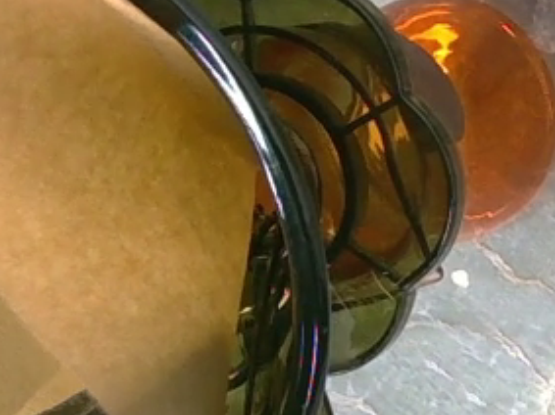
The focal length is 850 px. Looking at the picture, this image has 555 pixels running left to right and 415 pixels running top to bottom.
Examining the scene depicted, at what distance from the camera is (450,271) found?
1.074ft

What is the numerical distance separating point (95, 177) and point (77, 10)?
21mm

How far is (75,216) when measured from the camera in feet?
0.37

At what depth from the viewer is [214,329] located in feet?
0.41

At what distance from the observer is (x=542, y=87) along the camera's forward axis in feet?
0.95

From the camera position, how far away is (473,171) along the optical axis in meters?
0.31

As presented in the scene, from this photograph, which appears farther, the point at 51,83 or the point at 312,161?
the point at 312,161

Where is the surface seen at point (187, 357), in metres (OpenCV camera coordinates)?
(-0.012, 0.021, 0.122)

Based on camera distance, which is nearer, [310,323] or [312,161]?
[310,323]

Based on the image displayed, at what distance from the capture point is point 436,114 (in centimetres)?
18.7

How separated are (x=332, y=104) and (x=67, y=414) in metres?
0.10

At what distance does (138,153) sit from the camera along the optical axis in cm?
11.8

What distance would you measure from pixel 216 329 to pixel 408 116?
7.4cm

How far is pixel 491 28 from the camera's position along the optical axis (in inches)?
11.52

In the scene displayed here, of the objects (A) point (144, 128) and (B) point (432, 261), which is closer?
(A) point (144, 128)

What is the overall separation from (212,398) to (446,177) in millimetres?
77

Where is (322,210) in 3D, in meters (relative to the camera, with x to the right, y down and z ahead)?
(0.010, 0.001, 0.186)

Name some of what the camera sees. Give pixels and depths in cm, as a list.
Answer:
- filter [69, 183]: 11.2 cm
- dripper [373, 183]: 18.5 cm
